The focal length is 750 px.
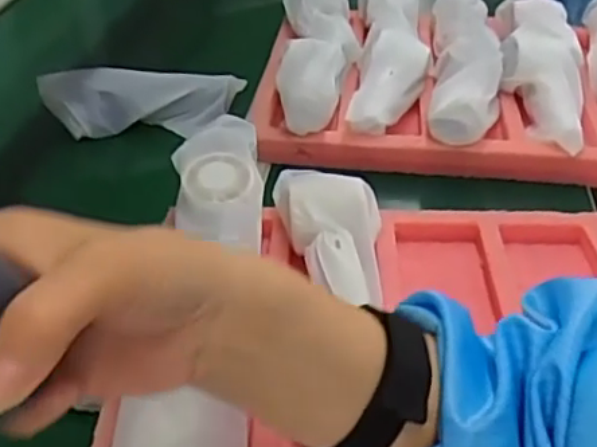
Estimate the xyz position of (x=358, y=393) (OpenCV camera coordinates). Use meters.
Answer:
(0.025, 0.071, 0.315)

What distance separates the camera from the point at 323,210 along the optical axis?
54.3cm

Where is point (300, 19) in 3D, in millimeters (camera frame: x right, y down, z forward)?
(2, -228, 830)

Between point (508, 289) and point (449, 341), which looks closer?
point (449, 341)

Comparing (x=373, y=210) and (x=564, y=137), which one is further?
(x=564, y=137)

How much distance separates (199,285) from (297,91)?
431 mm

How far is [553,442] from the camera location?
320mm

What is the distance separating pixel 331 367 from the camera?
1.007ft

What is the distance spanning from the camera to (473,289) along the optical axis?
22.66 inches

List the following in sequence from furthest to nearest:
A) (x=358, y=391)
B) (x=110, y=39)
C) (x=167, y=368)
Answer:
(x=110, y=39) → (x=358, y=391) → (x=167, y=368)

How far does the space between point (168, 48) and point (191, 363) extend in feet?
3.34

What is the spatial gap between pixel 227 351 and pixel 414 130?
0.48 m

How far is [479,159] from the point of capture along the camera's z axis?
0.69 metres

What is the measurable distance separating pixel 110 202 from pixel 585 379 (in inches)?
22.66

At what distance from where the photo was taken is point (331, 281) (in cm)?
51.2

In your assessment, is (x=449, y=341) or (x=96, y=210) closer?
(x=449, y=341)

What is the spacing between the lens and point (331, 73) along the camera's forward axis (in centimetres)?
73.6

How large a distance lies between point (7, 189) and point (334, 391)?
20.89 inches

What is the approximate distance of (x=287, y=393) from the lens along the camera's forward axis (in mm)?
306

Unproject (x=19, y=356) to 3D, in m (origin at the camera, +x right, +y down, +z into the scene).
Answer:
(-0.080, 0.038, 0.214)

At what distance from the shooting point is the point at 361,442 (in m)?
0.33

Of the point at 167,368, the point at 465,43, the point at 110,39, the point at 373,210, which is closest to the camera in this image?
the point at 167,368

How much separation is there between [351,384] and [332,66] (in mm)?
484
